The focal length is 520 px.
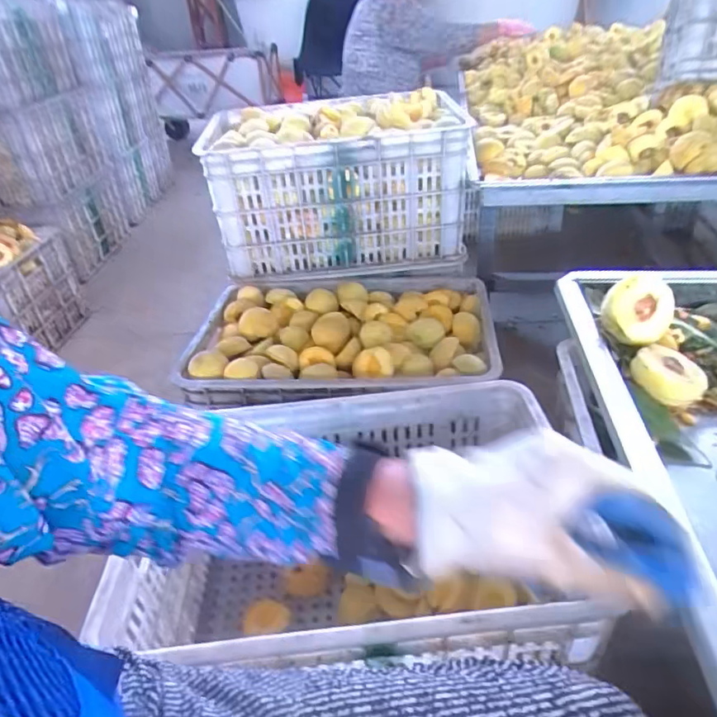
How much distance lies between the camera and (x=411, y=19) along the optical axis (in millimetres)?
2013

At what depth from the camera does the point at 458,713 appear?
12.71 inches

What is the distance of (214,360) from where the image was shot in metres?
0.858

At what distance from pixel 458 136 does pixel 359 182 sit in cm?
20.4

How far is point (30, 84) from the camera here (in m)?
1.683

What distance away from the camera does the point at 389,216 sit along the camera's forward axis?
3.559 feet

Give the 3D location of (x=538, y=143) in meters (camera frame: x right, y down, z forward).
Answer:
(0.430, -0.515, 1.253)

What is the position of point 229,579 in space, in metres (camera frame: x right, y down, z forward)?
(-0.206, 0.352, 0.835)

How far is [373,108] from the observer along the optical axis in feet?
3.771

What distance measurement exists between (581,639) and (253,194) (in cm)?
89.0

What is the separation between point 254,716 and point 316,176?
2.931 feet

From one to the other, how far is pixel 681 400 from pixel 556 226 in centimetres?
159.4

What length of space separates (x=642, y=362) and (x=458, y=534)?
13.20 inches

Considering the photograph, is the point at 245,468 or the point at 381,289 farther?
the point at 381,289

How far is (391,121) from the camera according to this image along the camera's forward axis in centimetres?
113.7

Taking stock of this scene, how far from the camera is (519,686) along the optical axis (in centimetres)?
33.6

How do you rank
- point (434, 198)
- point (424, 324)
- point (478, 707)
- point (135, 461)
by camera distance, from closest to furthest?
point (135, 461)
point (478, 707)
point (424, 324)
point (434, 198)

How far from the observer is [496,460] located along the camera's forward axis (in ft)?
0.905

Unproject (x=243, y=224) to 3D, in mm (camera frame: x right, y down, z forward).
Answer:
(-234, -272, 1063)

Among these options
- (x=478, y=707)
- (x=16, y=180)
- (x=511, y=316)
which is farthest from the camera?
(x=16, y=180)

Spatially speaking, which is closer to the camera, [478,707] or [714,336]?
[478,707]

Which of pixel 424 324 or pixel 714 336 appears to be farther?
pixel 424 324

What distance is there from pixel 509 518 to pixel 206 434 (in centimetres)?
17.2
